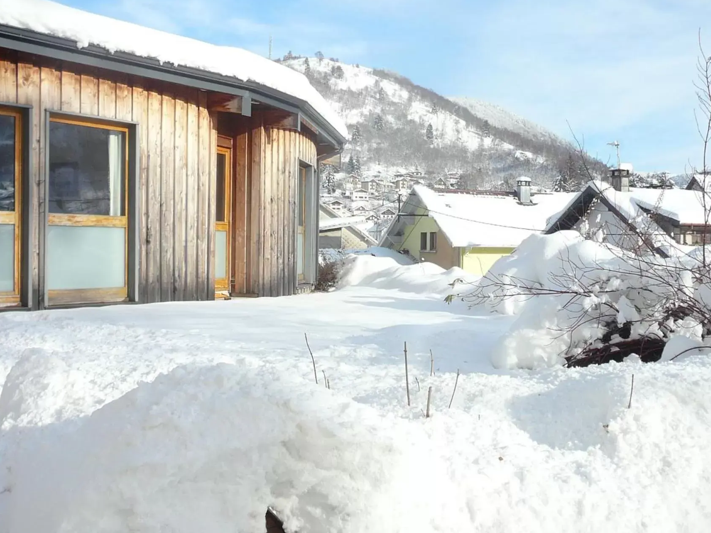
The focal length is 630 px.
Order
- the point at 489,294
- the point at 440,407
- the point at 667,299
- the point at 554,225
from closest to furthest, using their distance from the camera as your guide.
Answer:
the point at 440,407
the point at 667,299
the point at 489,294
the point at 554,225

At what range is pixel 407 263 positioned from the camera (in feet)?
109

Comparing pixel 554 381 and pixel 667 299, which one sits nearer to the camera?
pixel 554 381

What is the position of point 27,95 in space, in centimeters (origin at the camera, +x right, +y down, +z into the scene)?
(-309, -162, 613)

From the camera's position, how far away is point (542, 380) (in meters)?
3.26

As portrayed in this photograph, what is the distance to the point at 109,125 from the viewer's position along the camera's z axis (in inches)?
268

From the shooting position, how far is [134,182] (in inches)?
269

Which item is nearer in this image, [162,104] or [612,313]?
[612,313]

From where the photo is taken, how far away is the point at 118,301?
22.4 ft

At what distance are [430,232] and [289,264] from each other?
24791mm

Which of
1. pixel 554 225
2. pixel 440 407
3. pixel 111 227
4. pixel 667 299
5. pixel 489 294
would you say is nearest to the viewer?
pixel 440 407

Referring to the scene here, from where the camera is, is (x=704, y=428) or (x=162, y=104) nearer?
(x=704, y=428)

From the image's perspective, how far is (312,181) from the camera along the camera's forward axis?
10.4 m

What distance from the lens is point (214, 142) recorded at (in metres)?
7.70

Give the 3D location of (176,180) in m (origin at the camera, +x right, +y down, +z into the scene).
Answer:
(-2.01, -0.97, 7.19)

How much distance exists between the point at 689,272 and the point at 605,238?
6.21 ft

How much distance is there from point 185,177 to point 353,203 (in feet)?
218

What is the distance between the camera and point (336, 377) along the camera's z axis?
11.4 feet

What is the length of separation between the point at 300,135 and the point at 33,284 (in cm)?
444

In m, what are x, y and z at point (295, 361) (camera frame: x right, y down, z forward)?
(-0.36, 0.58, 3.83)

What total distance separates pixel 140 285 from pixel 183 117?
1.96m

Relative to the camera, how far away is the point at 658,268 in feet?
13.4

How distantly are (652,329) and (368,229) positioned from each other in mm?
51198
